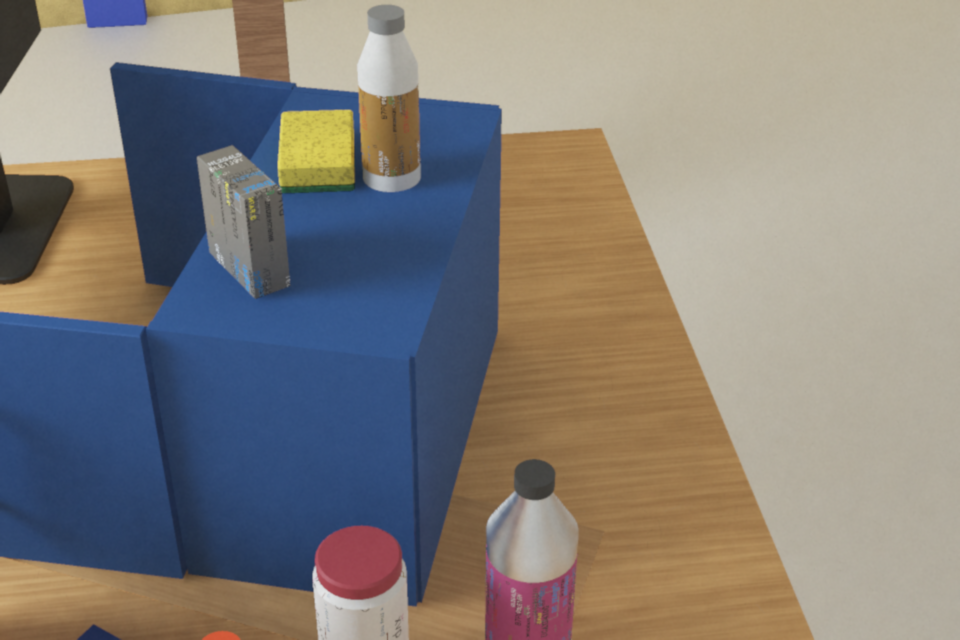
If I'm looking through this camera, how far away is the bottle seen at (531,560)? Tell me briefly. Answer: Its depth is about 1026 mm.
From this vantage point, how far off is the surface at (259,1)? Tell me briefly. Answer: Close to 2267 mm.
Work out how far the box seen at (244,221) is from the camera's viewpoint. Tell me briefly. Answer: Approximately 1031 mm.
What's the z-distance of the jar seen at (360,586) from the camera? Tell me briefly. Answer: The jar seen at (360,586) sits about 996 mm away.
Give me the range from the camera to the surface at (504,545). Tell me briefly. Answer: Depth: 1033 mm.
